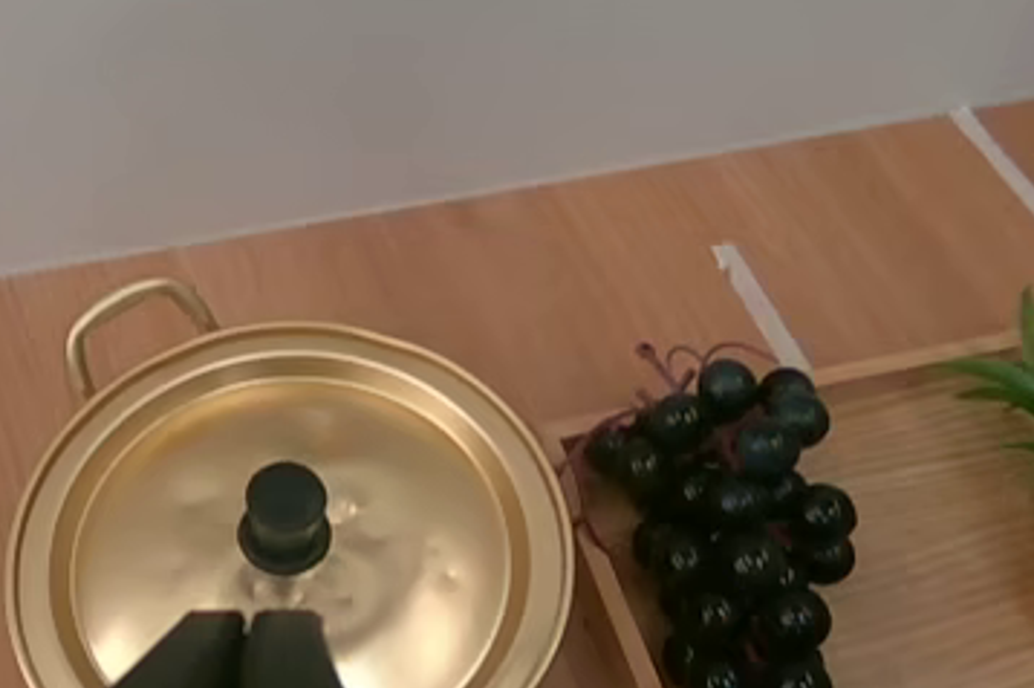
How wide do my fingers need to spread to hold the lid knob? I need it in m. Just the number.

0.024

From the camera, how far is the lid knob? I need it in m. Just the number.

0.316

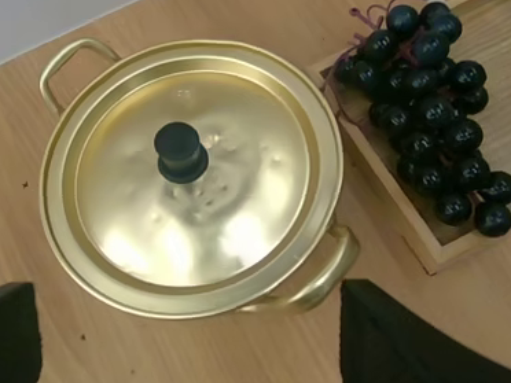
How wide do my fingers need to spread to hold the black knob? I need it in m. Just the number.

0.024

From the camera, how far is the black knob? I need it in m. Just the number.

0.270

